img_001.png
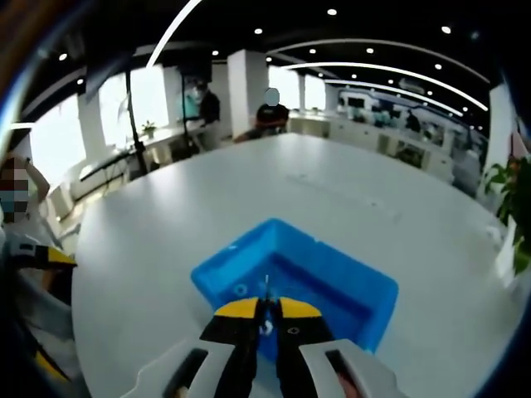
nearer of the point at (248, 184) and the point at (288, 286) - The point at (288, 286).
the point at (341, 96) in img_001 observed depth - 4241 mm.
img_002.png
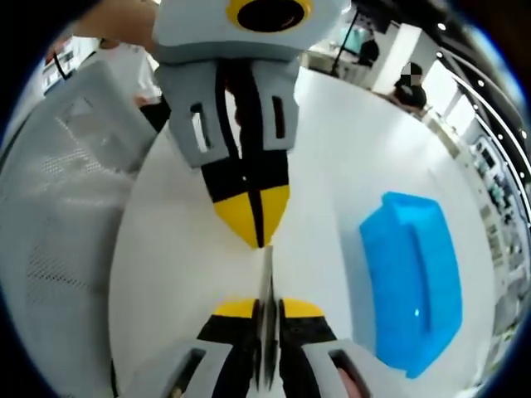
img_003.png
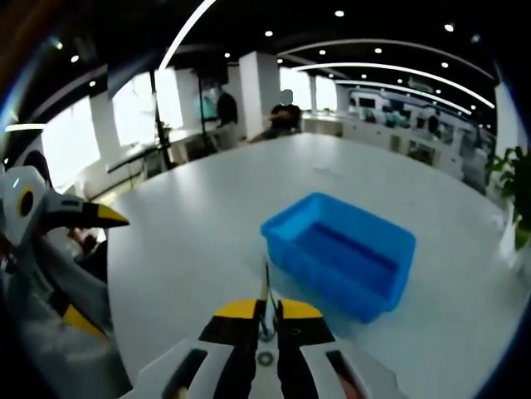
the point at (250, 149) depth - 742 mm.
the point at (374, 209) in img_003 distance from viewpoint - 313 mm.
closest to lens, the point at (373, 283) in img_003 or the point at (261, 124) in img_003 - The point at (373, 283) in img_003.
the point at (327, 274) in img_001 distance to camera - 184 mm.
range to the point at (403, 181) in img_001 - 456 mm.
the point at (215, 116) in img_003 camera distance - 1593 mm.
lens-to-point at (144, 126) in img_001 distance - 2057 mm.
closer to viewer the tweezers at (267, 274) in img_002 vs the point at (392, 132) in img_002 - The tweezers at (267, 274) in img_002.
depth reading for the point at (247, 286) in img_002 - 127 mm.
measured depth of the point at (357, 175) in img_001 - 476 mm.
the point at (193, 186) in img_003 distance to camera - 457 mm.
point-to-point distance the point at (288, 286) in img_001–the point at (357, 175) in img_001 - 425 mm.
